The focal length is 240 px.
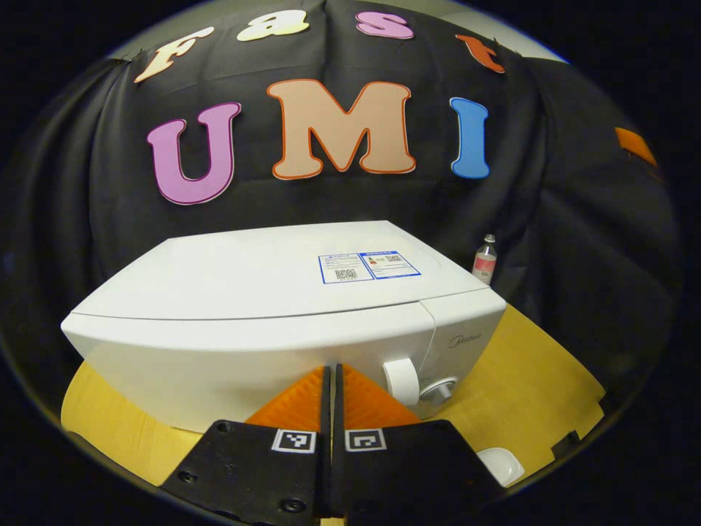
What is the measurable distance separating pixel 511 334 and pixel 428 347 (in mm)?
422

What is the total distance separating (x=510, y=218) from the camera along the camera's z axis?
1.997ft

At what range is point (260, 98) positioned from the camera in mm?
396

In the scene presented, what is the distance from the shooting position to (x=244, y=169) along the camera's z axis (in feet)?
1.55

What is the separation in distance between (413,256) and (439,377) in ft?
0.42

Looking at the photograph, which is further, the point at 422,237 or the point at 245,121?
the point at 422,237

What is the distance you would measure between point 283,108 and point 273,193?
246 mm

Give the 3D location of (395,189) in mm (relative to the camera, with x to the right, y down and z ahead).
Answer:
(114, -207, 550)

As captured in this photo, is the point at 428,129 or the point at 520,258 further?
the point at 520,258

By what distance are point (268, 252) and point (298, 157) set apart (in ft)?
1.20

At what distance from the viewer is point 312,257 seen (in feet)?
0.70

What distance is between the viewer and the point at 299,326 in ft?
0.41

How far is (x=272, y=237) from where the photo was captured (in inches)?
10.76

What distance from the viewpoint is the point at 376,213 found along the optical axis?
57.0cm

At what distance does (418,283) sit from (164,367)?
19.7 cm

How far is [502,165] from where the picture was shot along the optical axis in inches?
20.81

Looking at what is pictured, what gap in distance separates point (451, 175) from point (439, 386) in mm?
570

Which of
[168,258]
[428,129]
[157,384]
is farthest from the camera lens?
[428,129]

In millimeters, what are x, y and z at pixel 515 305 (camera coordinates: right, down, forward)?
(604, 168, 679)

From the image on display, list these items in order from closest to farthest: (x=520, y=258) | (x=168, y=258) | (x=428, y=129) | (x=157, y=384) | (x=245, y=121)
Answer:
(x=157, y=384) < (x=168, y=258) < (x=245, y=121) < (x=428, y=129) < (x=520, y=258)

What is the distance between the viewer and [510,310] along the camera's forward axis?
1.602ft

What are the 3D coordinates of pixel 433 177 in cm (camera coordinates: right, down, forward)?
(21.9, -25.2, 54.5)

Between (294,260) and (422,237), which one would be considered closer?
(294,260)
